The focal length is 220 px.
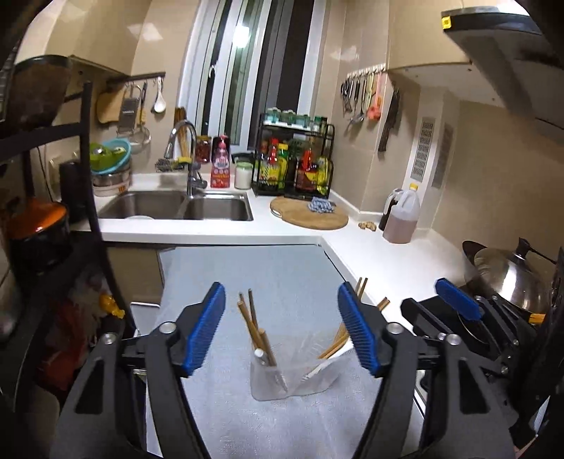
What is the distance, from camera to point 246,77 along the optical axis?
1013 mm

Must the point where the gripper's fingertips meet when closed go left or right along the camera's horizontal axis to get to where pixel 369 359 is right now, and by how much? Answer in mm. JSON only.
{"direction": "right", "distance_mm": 36}

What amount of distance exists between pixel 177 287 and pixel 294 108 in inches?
44.78

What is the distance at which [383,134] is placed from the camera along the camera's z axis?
2.455 feet

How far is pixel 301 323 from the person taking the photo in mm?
460

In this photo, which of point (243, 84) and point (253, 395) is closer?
point (253, 395)

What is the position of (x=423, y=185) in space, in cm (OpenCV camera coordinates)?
(60.6, -19.0, 77.4)

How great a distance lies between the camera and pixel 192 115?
1059 millimetres

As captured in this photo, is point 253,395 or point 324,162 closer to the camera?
point 253,395

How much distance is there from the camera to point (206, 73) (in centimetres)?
95.4

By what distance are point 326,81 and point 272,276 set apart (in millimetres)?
1116

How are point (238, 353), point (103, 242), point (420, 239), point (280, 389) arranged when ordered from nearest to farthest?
point (280, 389) → point (238, 353) → point (103, 242) → point (420, 239)

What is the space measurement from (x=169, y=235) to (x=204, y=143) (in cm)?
64.0

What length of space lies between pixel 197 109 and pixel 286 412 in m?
1.37

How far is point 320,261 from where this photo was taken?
69.0 centimetres

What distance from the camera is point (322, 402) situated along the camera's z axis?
290mm

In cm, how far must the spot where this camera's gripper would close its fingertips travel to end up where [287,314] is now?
38.8

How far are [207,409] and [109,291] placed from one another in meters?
0.67

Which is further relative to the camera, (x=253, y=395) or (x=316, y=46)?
(x=316, y=46)

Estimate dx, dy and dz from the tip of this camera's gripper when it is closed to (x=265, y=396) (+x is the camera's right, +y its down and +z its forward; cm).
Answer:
(-2.8, 24.6, 15.4)

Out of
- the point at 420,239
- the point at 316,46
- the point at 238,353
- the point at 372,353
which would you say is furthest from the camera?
the point at 316,46

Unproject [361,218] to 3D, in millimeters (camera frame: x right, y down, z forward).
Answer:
(350, -51, 914)

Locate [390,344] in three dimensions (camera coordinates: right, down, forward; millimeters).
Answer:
(46, 49, 74)

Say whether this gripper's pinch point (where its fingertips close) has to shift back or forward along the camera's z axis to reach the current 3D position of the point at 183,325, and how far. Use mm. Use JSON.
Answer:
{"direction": "back", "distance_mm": 50}

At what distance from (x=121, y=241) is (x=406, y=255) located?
1.03 meters

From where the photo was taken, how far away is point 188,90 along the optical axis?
37.98 inches

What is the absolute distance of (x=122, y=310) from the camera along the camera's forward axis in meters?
0.67
